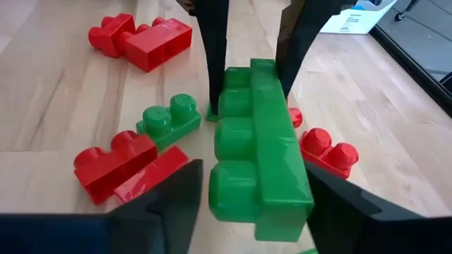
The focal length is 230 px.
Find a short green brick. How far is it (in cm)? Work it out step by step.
Location: (168, 122)
Edge pixels: (159, 105), (179, 138)
Size in the image = √((179 - 159)² + (138 - 105)²) = 39 px
Physical size ≈ 4.1 cm
Depth = focal length · physical size / size in the image = 230 · 4.1 / 39 = 24.2 cm
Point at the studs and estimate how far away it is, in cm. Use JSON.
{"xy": [226, 190], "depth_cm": 8.4}
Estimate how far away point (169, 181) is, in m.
0.080
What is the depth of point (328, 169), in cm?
25.4
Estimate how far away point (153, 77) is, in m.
0.302
